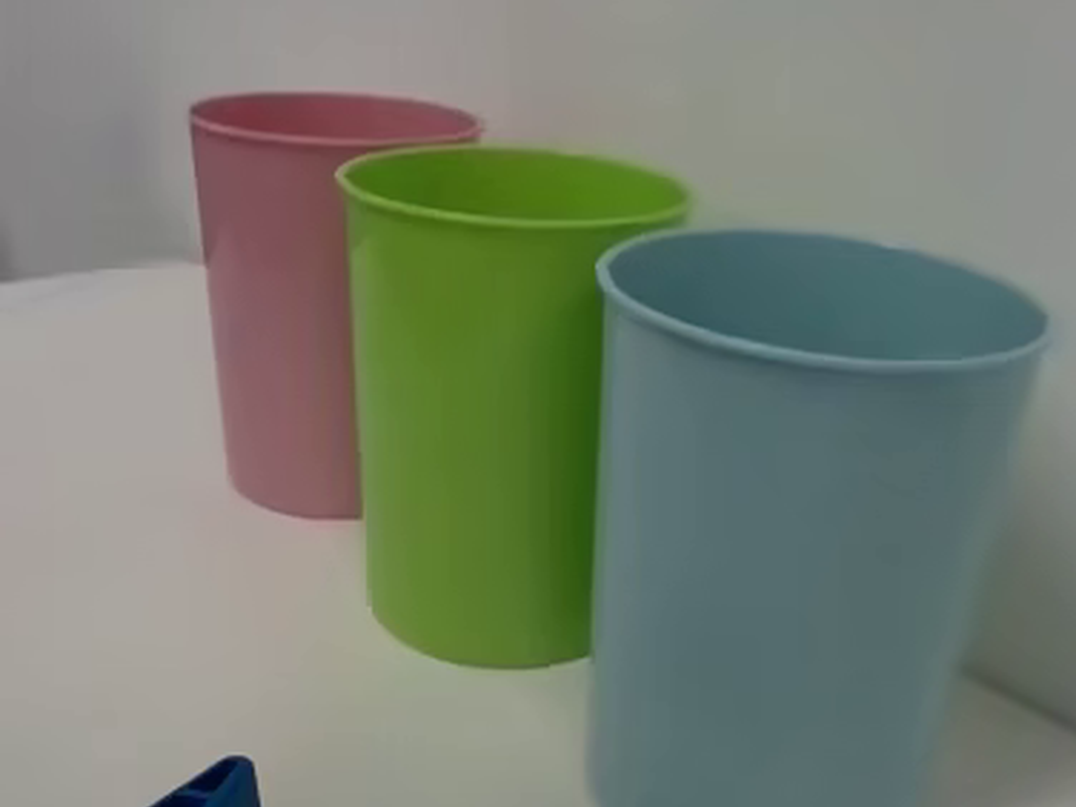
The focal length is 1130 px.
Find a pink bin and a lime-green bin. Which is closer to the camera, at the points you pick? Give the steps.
Pink bin: pixel (273, 238), depth ≈ 58.5 cm
Lime-green bin: pixel (473, 310), depth ≈ 46.6 cm
Comparison: 46.6 < 58.5
Closer to the camera: lime-green bin
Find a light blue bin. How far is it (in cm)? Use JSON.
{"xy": [799, 499], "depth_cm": 35.6}
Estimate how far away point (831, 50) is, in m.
0.539
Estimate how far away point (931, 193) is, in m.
0.523
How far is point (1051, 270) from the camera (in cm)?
49.4
